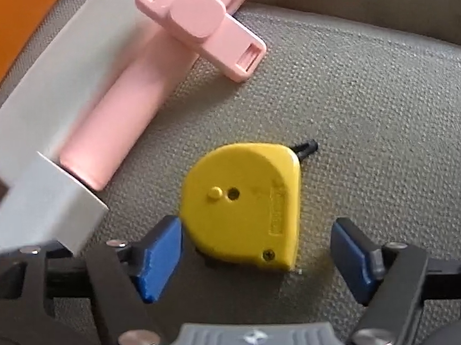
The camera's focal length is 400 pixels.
> The yellow tape measure — how wide is it in reality in inches?
1.6
> Which one's nearer, the pink phone-holder stick or the yellow tape measure?
yellow tape measure
